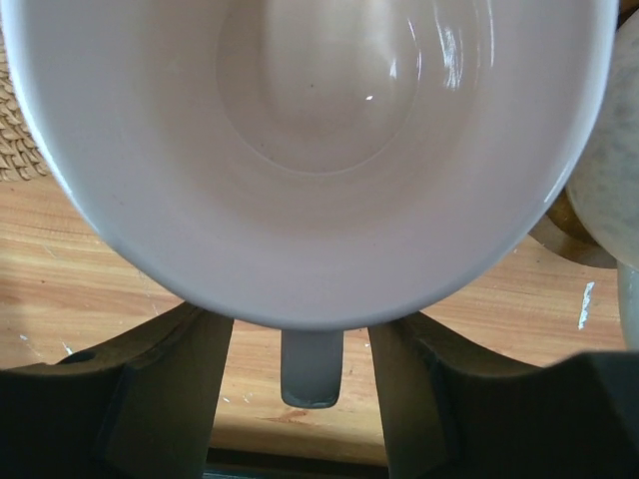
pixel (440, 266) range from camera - 7.4 cm.
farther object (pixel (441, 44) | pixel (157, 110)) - Pixel (441, 44).
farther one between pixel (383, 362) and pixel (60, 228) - Pixel (60, 228).
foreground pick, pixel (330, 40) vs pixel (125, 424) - Pixel (125, 424).
